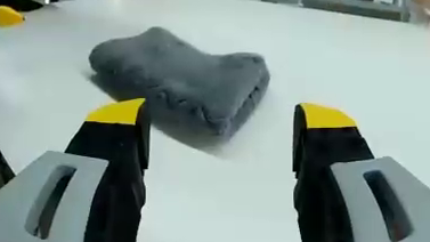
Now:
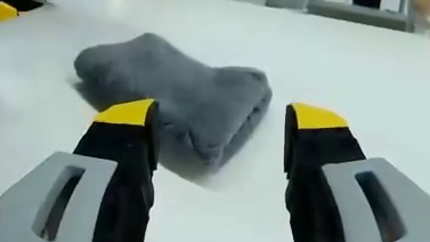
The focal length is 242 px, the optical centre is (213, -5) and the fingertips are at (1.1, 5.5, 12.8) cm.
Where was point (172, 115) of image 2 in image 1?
[185, 94]
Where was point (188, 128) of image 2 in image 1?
[200, 103]
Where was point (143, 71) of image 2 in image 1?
[154, 60]
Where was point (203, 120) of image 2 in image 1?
[211, 97]
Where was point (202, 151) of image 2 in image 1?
[213, 121]
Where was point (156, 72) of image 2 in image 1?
[166, 61]
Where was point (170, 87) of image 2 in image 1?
[180, 73]
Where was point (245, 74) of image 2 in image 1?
[247, 59]
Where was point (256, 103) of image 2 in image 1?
[256, 83]
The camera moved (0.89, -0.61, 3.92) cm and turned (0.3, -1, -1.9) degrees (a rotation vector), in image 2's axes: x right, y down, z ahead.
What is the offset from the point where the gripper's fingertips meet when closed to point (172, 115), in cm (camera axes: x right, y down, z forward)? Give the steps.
Same point in image 1: (185, 94)
Lens distortion: too large to triangulate
Estimated depth ≈ 21.4 cm
Right of the camera ≈ -4.0 cm
Down from the camera ≈ 11.9 cm
Offset = (right, down, depth) - fingertips = (-4.0, 11.9, 21.4) - (1.1, 5.5, 12.8) = (-5.1, 6.4, 8.6) cm
Would closing now pinch that exact spot? no
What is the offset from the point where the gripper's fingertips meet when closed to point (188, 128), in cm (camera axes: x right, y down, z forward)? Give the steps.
Same point in image 1: (200, 103)
Lens distortion: too large to triangulate
Estimated depth ≈ 19.7 cm
Right of the camera ≈ -2.3 cm
Down from the camera ≈ 12.2 cm
Offset = (right, down, depth) - fingertips = (-2.3, 12.2, 19.7) - (1.1, 5.5, 12.8) = (-3.4, 6.7, 6.9) cm
Would closing now pinch that exact spot? no
